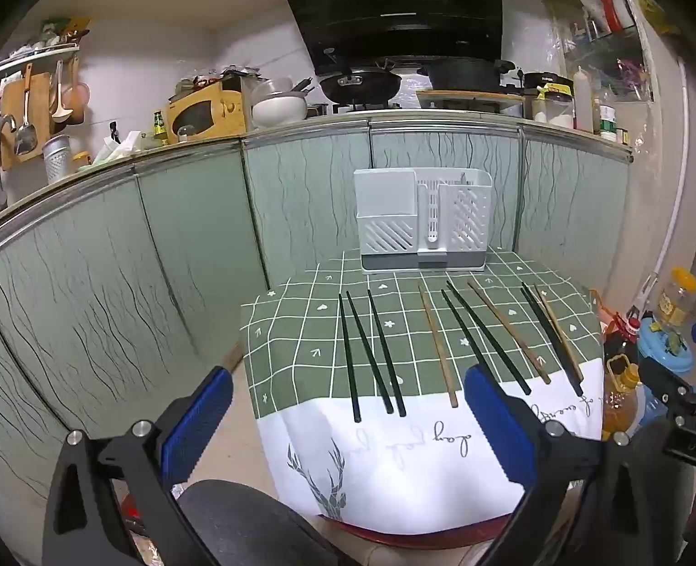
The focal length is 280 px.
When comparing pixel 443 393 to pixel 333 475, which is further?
pixel 443 393

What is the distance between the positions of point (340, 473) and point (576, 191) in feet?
3.057

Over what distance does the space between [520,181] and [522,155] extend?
0.081 m

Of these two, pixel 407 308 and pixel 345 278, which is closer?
pixel 407 308

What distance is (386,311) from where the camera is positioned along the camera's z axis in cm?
41.1

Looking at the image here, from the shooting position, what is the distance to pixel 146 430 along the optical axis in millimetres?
59

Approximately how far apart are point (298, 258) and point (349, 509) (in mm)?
889

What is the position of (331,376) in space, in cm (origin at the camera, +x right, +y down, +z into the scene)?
(-1.9, 10.7, 31.0)

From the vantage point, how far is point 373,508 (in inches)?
7.51

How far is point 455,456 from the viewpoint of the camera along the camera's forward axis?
20.3 centimetres

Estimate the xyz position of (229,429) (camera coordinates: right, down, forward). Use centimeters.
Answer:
(-36.4, 44.5, 71.9)

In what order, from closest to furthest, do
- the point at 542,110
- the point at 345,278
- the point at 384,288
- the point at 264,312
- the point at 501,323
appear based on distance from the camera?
the point at 501,323 → the point at 264,312 → the point at 384,288 → the point at 345,278 → the point at 542,110

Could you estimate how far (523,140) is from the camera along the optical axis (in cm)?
60.5

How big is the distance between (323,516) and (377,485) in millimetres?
141

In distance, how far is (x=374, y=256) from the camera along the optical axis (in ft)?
1.651

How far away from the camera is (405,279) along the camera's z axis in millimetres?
491

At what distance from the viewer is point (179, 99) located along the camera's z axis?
96.1cm

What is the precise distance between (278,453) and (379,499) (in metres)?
0.171

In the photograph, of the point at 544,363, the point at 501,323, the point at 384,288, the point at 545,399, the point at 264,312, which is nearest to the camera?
the point at 545,399

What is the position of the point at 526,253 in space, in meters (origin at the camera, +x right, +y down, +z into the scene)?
(0.566, -0.097, 0.760)

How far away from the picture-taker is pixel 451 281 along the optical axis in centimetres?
47.1

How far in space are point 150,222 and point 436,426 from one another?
2.342 feet

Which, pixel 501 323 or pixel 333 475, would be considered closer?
pixel 333 475
